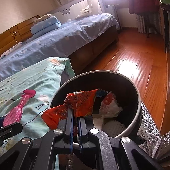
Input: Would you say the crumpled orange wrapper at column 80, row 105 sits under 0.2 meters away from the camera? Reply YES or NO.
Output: YES
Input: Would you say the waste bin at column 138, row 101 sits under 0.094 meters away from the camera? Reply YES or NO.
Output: NO
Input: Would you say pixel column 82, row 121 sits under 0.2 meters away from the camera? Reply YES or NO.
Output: YES
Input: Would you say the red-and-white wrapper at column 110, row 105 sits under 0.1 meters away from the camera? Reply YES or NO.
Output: NO
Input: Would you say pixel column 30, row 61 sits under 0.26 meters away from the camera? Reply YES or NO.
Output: NO
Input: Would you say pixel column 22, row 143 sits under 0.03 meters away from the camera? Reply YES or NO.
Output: NO
